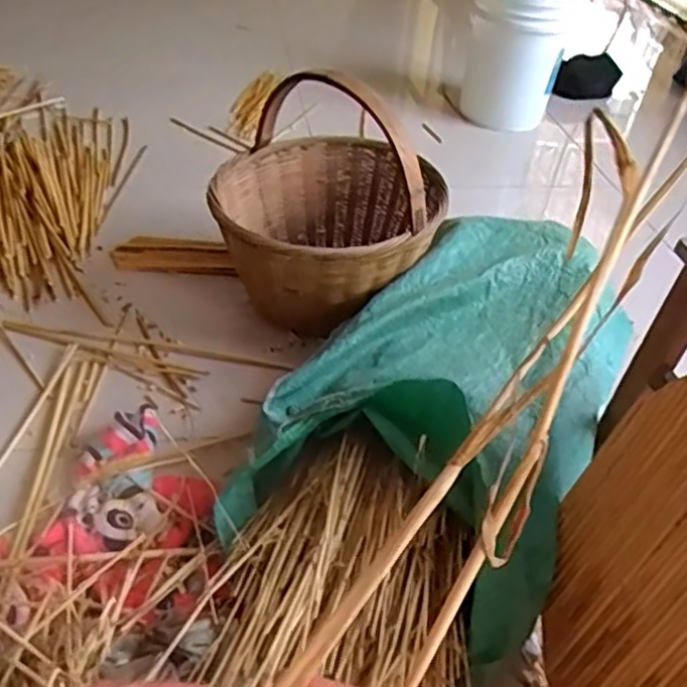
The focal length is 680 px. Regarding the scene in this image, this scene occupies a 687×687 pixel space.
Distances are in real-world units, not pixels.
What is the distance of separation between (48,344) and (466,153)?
127.0 cm

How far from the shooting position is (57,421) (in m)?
1.077

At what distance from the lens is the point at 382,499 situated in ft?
2.810

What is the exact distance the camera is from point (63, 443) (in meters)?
1.046

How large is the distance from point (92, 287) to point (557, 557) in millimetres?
985

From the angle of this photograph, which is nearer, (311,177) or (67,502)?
(67,502)

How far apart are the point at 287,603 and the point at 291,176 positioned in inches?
35.05

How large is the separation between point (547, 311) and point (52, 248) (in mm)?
977

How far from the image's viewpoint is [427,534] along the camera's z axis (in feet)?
2.698

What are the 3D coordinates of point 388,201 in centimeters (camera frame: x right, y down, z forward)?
(9.4, -29.6, 141.8)

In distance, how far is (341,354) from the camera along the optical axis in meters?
1.037

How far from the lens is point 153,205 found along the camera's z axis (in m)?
1.637

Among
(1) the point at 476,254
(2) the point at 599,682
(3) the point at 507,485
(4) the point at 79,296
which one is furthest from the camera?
(4) the point at 79,296

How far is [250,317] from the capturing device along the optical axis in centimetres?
129.5

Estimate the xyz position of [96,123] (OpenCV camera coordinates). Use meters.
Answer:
(-0.666, -0.593, 1.828)

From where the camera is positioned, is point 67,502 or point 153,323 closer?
point 67,502

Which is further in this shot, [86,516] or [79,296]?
[79,296]

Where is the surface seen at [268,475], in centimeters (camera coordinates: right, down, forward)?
(-10.4, 18.3, 93.7)

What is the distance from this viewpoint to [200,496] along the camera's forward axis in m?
0.976

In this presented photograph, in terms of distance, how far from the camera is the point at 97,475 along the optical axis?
0.985 meters

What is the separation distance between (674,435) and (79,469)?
2.600 feet

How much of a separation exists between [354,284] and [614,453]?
51.3 cm

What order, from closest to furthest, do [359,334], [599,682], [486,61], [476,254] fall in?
[599,682] < [359,334] < [476,254] < [486,61]
